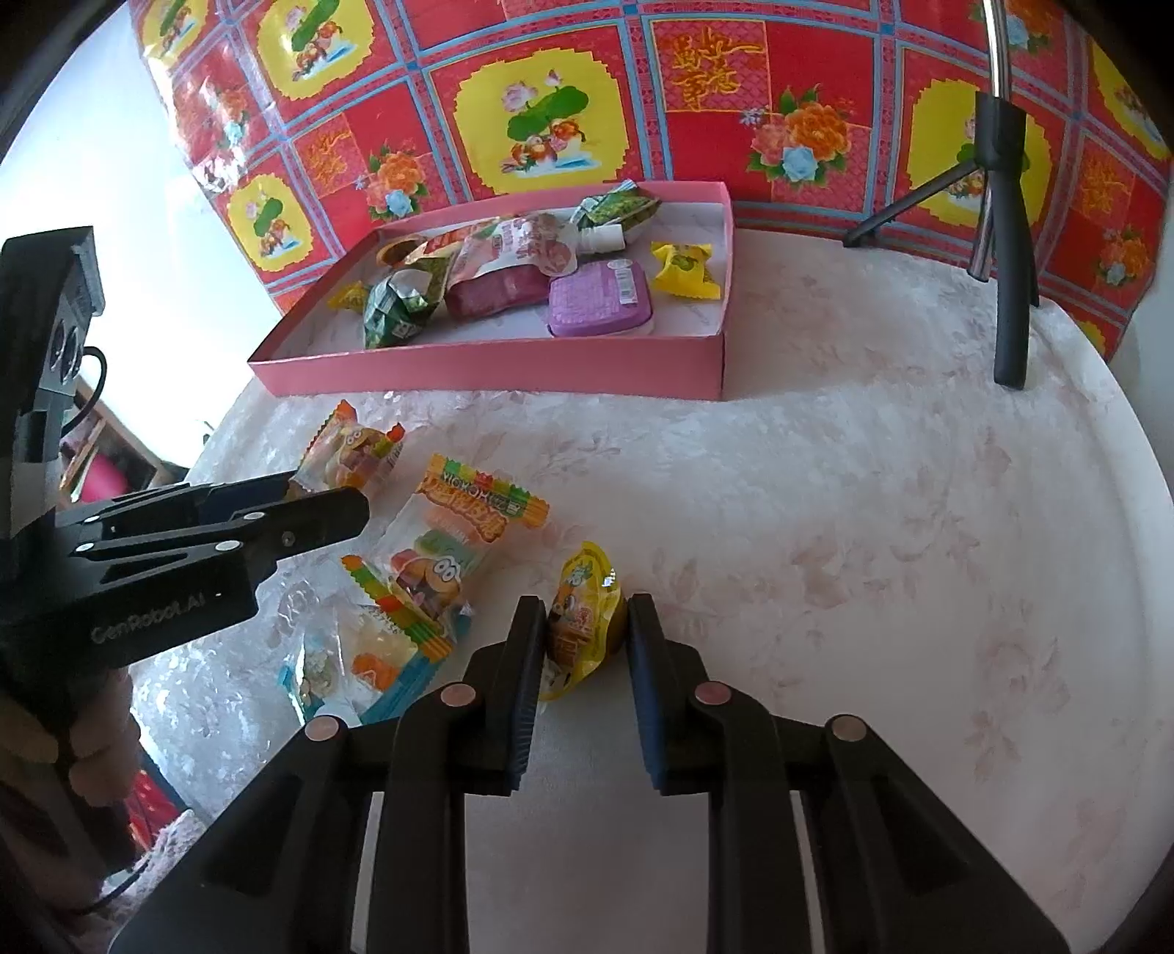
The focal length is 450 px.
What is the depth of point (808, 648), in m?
0.113
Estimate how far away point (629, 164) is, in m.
0.233
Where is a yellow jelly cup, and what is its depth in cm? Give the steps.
Position in the image: (584, 617)
Endpoints: (580, 681), (596, 544)
Span in pixels = √((596 − 580)² + (681 − 544)²) = 138 px
Real span ≈ 3.5 cm
Distance from the camera = focal length × real span ÷ span in pixels = 450 × 3.5 ÷ 138 = 11.4 cm
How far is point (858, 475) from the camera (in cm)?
13.9
